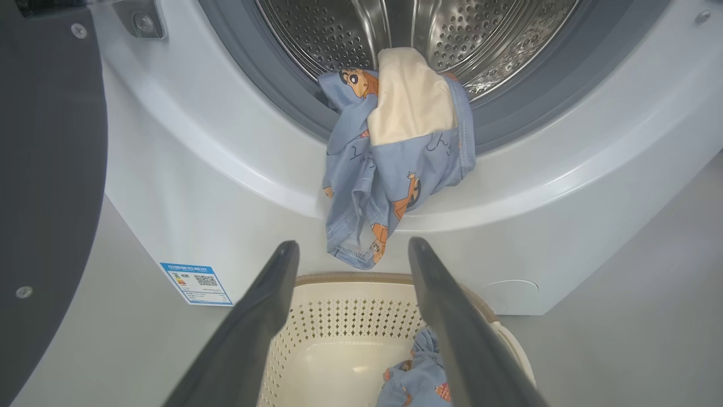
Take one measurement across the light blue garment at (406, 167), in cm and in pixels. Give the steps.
Real size ≈ 12.5 cm
Opposite edges: (326, 170), (474, 165)
Size in pixels = √((474 − 326)² + (170 − 165)²) = 148 px
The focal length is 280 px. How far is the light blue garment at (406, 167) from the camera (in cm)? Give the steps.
Depth = focal length × real size / size in pixels = 280 × 12.5 / 148 = 23.6 cm
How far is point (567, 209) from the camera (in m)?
0.28
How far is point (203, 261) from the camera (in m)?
0.35
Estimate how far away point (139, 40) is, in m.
0.18
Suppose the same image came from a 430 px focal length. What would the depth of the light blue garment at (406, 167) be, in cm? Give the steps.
Depth = focal length × real size / size in pixels = 430 × 12.5 / 148 = 36.3 cm
